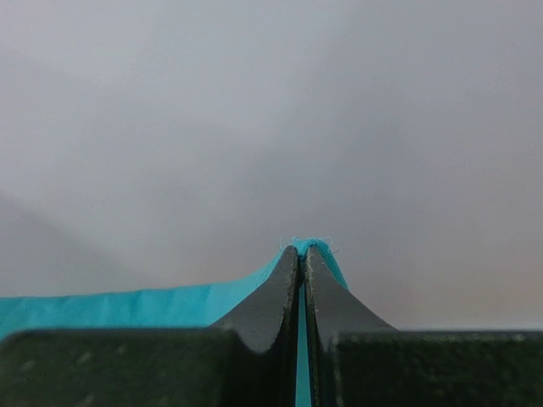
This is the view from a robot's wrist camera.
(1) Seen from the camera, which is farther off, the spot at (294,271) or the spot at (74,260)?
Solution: the spot at (74,260)
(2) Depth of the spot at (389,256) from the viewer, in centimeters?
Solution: 58.9 cm
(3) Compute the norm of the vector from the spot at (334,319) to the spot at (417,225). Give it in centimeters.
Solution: 49.9 cm
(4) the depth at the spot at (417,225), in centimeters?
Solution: 54.5 cm
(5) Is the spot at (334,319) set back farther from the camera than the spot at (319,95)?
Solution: no
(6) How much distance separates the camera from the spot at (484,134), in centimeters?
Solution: 44.8 cm
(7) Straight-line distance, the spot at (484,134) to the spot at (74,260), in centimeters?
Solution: 64.5 cm
